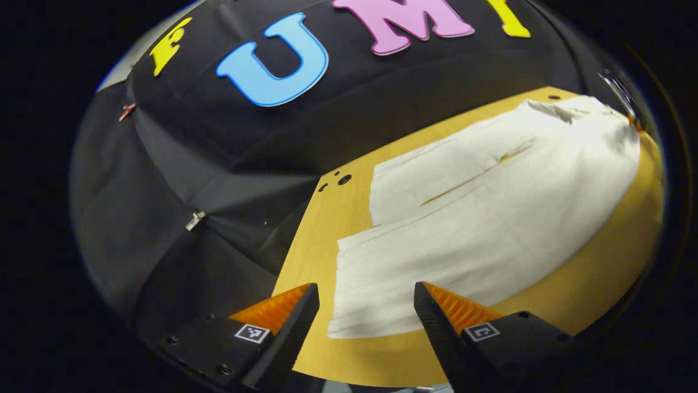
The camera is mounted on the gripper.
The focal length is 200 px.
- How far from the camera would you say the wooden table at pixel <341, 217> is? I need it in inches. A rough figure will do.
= 20
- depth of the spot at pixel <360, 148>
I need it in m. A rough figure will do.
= 0.70
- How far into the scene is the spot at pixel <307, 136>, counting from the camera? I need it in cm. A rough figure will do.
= 65
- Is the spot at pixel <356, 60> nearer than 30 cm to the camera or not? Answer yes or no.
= No
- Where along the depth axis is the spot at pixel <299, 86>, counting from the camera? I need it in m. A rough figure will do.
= 0.49
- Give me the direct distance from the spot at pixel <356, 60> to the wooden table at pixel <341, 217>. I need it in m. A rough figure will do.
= 0.50
